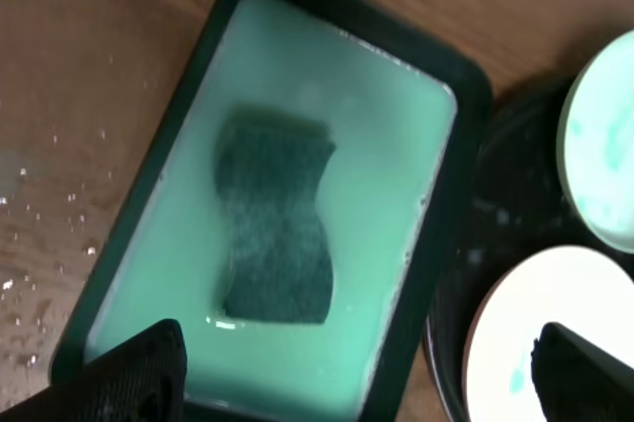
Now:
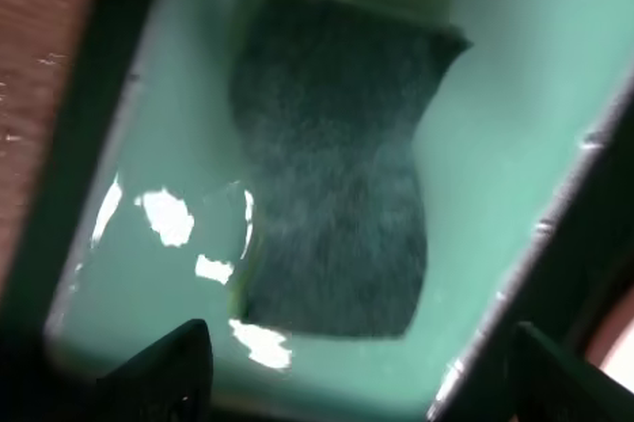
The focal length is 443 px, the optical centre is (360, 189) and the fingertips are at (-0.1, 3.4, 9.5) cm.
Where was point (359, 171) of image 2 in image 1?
[286, 215]
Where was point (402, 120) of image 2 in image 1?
[307, 186]
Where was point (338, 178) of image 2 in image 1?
[275, 219]
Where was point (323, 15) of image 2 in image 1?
[262, 138]
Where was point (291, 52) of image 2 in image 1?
[247, 155]
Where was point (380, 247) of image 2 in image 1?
[302, 262]
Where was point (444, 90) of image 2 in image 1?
[331, 176]
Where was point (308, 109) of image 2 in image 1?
[256, 183]
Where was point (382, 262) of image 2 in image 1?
[304, 271]
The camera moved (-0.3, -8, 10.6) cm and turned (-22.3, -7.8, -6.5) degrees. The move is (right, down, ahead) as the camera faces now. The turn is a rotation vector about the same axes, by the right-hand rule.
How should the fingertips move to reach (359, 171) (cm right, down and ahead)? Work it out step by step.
Match in image 1: (286, 215)
Lens distortion: small
Corrected for the turn = (286, 215) rotated by (22.3, 7.8, 6.5) degrees = (353, 32)
Parallax in y = 32 − 171 = -139 px
Pixels from centre = 32 − 189 = -157 px
Depth = (focal length × move down − pixels from centre × move ahead) / parallax = (443 × (-8) − (-157) × 10.6) / (-139) = (-3544 − (-1664.2)) / (-139) = -1879.8 / (-139) = 13.5 cm
Right of the camera = (x − centre x) × depth / focal length = (359 − 360) × 13.5 / 443 = 0.0 cm
Down from the camera = (y − centre y) × depth / focal length = (171 − 189) × 13.5 / 443 = -0.5 cm
Offset = (right, down, depth) − fingertips = (0.0, -0.5, 13.5) − (-0.1, 3.4, 9.5) = (0.1, -3.9, 4.0) cm
Between the fingers? no
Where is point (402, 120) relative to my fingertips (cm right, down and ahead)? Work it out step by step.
Match in image 1: (307, 186)
Lens distortion: small
Corrected for the turn = (307, 186) rotated by (22.3, 7.8, 6.5) degrees = (377, 1)
Parallax in y = 1 − 120 = -119 px
Pixels from centre = 1 − 189 = -188 px
Depth = (focal length × move down − pixels from centre × move ahead) / parallax = (443 × (-8) − (-188) × 10.6) / (-119) = (-3544 − (-1992.8)) / (-119) = -1551.2 / (-119) = 13.0 cm
Right of the camera = (x − centre x) × depth / focal length = (402 − 360) × 13.0 / 443 = 1.2 cm
Down from the camera = (y − centre y) × depth / focal length = (120 − 189) × 13.0 / 443 = -2.0 cm
Offset = (right, down, depth) − fingertips = (1.2, -2.0, 13.0) − (-0.1, 3.4, 9.5) = (1.3, -5.4, 3.5) cm
Between the fingers? no
